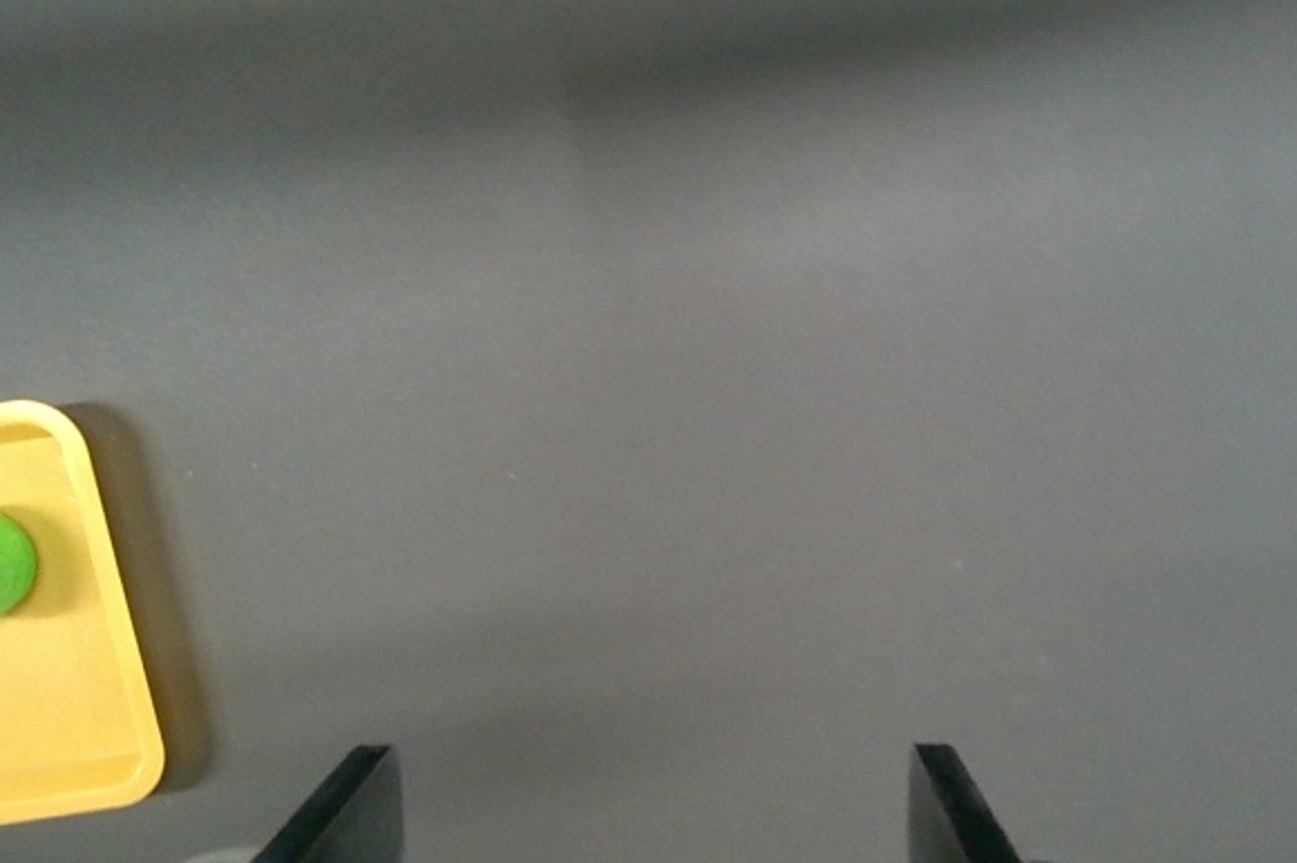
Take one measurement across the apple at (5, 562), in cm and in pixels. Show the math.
Physical size ≈ 6.0 cm
Edges: (5, 517), (5, 613)
Size in the image = 613 - 517 = 96 px
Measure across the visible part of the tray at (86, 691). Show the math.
Physical size ≈ 26.3 cm
Edges: (69, 416), (69, 814)
Size in the image = 814 - 416 = 398 px
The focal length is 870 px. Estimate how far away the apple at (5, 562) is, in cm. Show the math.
Distance from the camera = focal length · physical size / size in the image = 870 · 6.0 / 96 = 54.4 cm
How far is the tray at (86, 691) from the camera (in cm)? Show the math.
Distance from the camera = focal length · physical size / size in the image = 870 · 26.3 / 398 = 57.5 cm
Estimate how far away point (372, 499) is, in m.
0.55
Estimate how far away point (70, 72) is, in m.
0.52
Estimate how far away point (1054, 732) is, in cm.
57.1
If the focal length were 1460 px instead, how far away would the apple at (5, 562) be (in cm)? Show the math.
Distance from the camera = focal length · physical size / size in the image = 1460 · 6.0 / 96 = 91.2 cm
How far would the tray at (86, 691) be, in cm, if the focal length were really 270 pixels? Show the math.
Distance from the camera = focal length · physical size / size in the image = 270 · 26.3 / 398 = 17.8 cm
